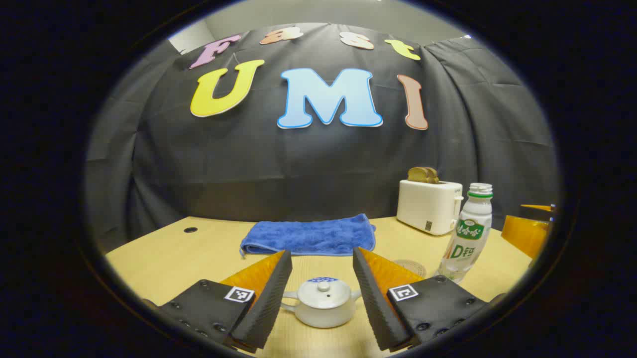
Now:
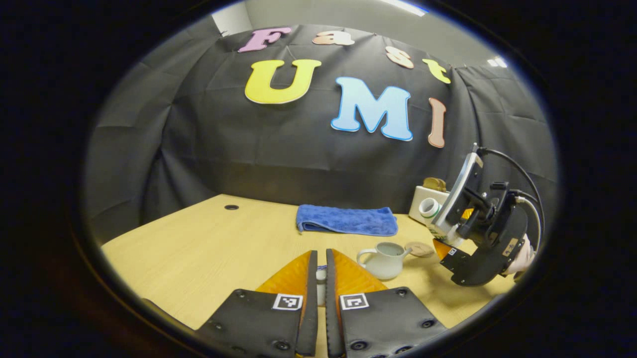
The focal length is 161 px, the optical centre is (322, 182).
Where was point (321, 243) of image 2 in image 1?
hidden
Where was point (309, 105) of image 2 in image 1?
[254, 108]
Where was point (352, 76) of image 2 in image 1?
[300, 67]
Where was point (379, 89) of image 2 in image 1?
[333, 74]
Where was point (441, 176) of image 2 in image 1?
[430, 164]
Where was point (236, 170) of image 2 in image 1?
[193, 191]
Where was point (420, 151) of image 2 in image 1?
[398, 137]
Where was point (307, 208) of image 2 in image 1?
[261, 225]
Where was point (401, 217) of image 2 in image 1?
[386, 221]
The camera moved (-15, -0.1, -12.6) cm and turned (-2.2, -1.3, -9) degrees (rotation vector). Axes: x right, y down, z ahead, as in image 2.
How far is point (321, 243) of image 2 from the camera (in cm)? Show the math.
Match in image 1: hidden, so can't triangulate
Estimated depth ≈ 40.4 cm
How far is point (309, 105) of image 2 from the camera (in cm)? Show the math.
Match in image 1: (254, 108)
Lens distortion: too large to triangulate
Estimated depth ≈ 66.3 cm
